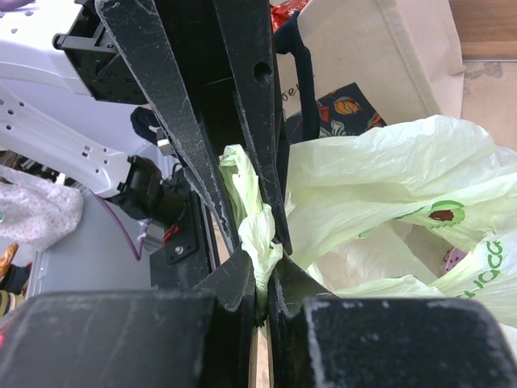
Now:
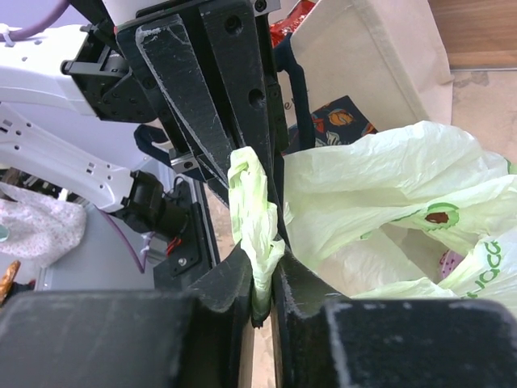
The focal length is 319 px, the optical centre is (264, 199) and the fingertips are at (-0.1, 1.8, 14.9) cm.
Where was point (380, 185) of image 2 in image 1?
[384, 180]
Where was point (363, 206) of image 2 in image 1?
[366, 200]
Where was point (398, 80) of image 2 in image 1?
[409, 68]
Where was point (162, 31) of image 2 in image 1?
out of view
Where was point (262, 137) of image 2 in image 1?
[266, 117]
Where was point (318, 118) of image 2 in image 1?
[323, 106]
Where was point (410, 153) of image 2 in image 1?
[418, 150]
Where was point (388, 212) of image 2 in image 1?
[390, 210]
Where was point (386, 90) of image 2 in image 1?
[396, 78]
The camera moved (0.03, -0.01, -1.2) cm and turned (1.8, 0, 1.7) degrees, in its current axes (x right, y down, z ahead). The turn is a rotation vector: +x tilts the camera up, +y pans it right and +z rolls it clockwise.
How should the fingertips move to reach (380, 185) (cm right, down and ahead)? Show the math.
Same point in image 1: (384, 180)
Lens distortion: small
Without the rotation = (384, 180) rotated by (-1.8, 0, -1.7) degrees = (383, 186)
Parallax in x = 383 - 380 = 3 px, too small to triangulate
Estimated depth ≈ 19.7 cm
Right of the camera = (x - centre x) · depth / focal length = (380 - 264) · 19.7 / 319 = 7.2 cm
Down from the camera = (y - centre y) · depth / focal length = (185 - 199) · 19.7 / 319 = -0.9 cm
From the fingertips = (right, down, depth) - fingertips = (7.2, -0.9, 19.7) - (-0.1, 1.8, 14.9) = (7.3, -2.7, 4.8) cm
Would closing now pinch that exact spot? no
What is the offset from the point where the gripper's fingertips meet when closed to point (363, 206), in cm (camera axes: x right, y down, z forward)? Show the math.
Same point in image 1: (366, 200)
Lens distortion: small
Without the rotation = (366, 200) rotated by (-1.8, 0, -1.7) degrees = (366, 207)
Parallax in x = 366 - 363 = 3 px, too small to triangulate
Estimated depth ≈ 20.4 cm
Right of the camera = (x - centre x) · depth / focal length = (363 - 264) · 20.4 / 319 = 6.3 cm
Down from the camera = (y - centre y) · depth / focal length = (206 - 199) · 20.4 / 319 = 0.4 cm
From the fingertips = (right, down, depth) - fingertips = (6.3, 0.4, 20.4) - (-0.1, 1.8, 14.9) = (6.4, -1.4, 5.5) cm
Would closing now pinch that exact spot? no
